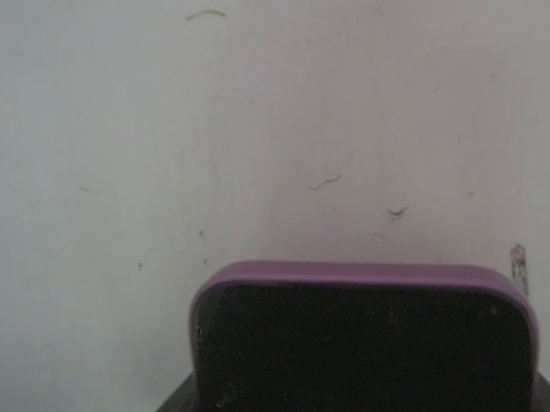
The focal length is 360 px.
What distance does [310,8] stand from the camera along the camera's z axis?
0.090m

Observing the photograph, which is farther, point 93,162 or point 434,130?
point 93,162

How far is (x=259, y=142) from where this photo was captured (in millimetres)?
97

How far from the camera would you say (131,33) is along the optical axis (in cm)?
10.2

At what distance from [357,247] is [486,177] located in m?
0.038

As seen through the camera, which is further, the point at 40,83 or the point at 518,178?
the point at 40,83

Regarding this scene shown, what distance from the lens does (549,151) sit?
0.079 m

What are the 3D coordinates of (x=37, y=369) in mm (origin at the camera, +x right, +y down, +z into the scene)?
(-66, 43, 120)

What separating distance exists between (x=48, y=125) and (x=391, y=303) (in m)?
0.102

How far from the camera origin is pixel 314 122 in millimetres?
93

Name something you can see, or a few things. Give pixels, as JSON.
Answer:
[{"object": "purple-cased phone", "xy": [359, 370]}]

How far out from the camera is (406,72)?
85 millimetres

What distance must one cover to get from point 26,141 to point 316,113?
82 mm

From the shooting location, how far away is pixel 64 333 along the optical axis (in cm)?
11.7

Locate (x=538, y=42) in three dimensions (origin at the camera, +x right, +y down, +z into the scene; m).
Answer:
(0.067, -0.039, 0.076)

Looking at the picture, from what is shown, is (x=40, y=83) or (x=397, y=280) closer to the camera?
(x=397, y=280)

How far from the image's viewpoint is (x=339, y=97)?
0.091 metres

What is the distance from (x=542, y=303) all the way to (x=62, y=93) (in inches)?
5.55
